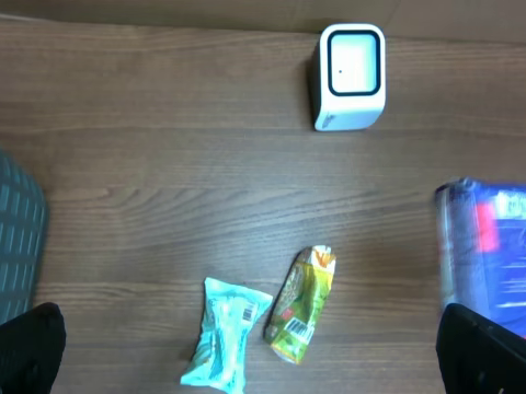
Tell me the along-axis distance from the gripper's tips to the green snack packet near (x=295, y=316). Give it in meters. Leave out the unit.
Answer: 0.241
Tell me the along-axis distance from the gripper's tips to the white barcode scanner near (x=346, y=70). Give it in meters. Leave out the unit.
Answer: 0.422
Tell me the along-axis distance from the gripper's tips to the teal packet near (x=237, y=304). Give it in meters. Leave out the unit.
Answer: 0.260
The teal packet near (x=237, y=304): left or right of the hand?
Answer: left
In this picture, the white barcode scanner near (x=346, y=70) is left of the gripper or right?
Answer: right
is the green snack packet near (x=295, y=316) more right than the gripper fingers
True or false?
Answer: True.
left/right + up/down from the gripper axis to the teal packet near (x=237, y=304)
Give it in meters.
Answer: left 0.011; down 0.233
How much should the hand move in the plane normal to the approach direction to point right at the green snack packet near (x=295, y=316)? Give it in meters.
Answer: right 0.057; down 0.234
